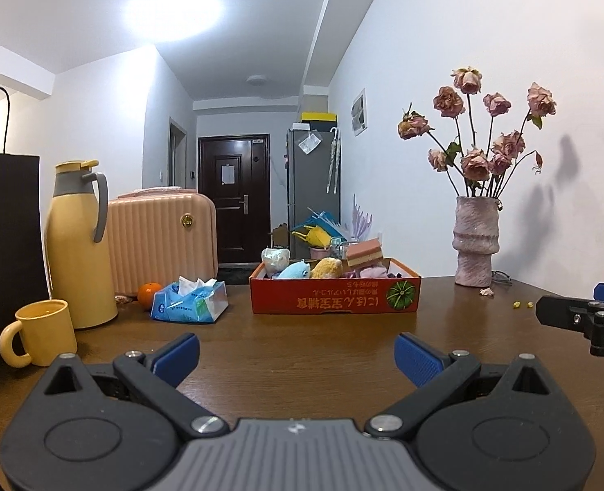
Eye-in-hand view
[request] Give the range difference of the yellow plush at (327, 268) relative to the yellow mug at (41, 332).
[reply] about 330 mm
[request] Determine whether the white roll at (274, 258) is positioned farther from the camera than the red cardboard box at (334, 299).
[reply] yes
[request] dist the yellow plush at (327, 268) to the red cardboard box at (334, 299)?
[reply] about 82 mm
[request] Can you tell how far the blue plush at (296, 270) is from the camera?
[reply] about 610 mm
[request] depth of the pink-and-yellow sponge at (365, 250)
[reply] about 578 mm
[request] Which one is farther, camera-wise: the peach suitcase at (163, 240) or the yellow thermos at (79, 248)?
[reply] the peach suitcase
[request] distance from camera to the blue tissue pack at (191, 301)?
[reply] about 524 mm
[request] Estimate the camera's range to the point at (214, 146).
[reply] about 4714 mm
